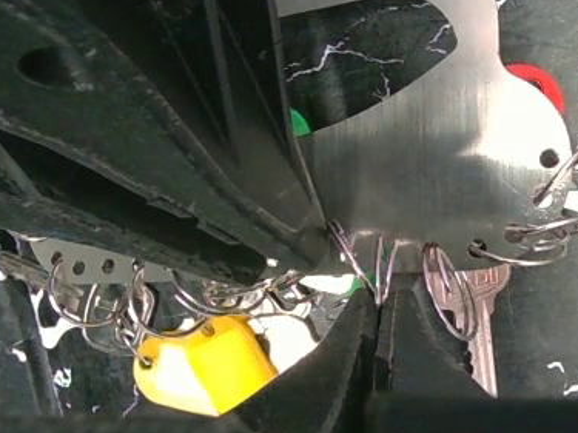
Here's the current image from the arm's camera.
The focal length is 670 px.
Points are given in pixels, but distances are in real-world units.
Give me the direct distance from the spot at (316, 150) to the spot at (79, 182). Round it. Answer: 6cm
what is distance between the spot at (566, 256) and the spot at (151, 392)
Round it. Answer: 12cm
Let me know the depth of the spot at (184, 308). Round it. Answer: 19cm
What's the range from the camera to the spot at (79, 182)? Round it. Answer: 12cm
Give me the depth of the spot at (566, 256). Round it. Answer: 16cm
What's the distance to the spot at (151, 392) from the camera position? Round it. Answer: 20cm
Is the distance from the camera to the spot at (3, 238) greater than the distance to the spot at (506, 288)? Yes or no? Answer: yes
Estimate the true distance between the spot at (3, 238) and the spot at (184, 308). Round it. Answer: 7cm
